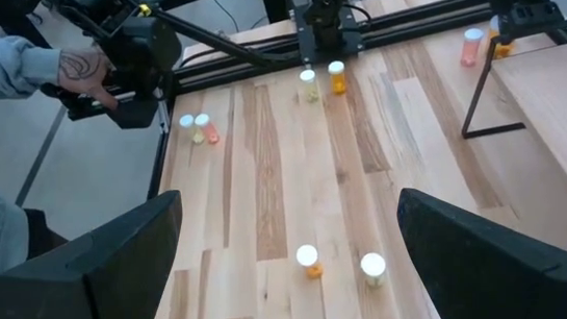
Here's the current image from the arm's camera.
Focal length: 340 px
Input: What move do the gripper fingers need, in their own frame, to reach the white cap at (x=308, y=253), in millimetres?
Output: Right by 48 mm, then down by 213 mm, then forward by 246 mm
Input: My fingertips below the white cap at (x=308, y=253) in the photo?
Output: No
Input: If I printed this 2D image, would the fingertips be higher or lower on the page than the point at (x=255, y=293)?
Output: Higher
